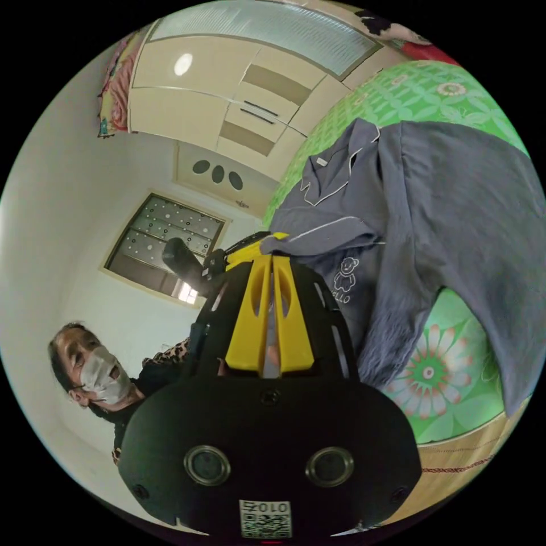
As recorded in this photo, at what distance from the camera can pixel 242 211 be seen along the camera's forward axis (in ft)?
8.425

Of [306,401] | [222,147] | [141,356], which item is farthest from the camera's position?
[141,356]

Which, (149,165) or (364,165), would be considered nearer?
(364,165)

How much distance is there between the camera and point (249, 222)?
2.634 m

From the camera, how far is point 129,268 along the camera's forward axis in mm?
1726

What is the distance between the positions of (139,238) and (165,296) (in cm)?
103.3

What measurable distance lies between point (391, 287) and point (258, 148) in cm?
131.5

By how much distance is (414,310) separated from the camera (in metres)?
0.112

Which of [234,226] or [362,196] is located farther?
[234,226]

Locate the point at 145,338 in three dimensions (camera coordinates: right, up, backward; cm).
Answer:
(-166.8, -77.0, -159.7)

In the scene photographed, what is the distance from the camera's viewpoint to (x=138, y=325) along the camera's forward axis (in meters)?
1.595

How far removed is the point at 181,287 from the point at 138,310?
0.691 meters

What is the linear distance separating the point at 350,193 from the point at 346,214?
4.7 cm

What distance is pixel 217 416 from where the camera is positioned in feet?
0.127

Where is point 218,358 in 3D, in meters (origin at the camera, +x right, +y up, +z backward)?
(-0.024, -0.034, -0.061)

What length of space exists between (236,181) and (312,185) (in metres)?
2.087

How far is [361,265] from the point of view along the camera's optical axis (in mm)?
196

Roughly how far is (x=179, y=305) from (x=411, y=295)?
2264 millimetres

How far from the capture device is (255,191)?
213.5cm

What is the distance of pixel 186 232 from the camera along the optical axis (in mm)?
2206

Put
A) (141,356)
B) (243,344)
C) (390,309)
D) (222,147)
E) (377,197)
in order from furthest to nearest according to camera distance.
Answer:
(141,356)
(222,147)
(377,197)
(390,309)
(243,344)

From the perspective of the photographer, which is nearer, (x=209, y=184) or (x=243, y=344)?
(x=243, y=344)

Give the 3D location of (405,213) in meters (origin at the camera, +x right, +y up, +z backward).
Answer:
(0.156, 0.078, -0.141)
